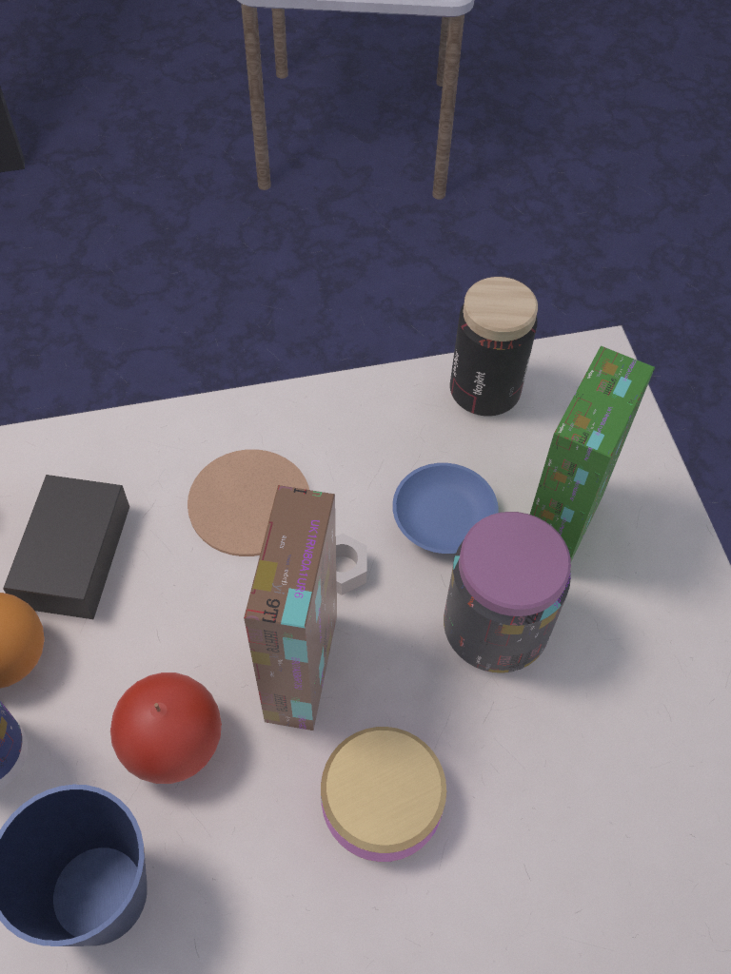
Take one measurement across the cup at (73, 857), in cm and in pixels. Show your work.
Actual size ≈ 9.1 cm
Edges: (73, 785), (73, 945)
Apparent size = 945 - 785 = 160 px
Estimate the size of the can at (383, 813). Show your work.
Actual size ≈ 8.7 cm
Edges: (383, 727), (383, 861)
Apparent size = 861 - 727 = 134 px
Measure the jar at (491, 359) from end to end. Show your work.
Actual size ≈ 12.1 cm
Edges: (482, 414), (505, 277)
Apparent size = √((505 - 482)² + (414 - 277)²) = 139 px
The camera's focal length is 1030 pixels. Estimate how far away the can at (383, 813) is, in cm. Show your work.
Depth = focal length · actual size / apparent size = 1030 · 8.7 / 134 = 66.9 cm
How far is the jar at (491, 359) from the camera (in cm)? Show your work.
Depth = focal length · actual size / apparent size = 1030 · 12.1 / 139 = 89.7 cm
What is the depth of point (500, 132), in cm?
235.2
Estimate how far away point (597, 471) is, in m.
0.689
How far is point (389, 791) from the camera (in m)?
0.690
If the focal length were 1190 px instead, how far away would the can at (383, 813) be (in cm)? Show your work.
Depth = focal length · actual size / apparent size = 1190 · 8.7 / 134 = 77.3 cm
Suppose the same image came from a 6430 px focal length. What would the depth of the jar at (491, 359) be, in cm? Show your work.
Depth = focal length · actual size / apparent size = 6430 · 12.1 / 139 = 559.7 cm
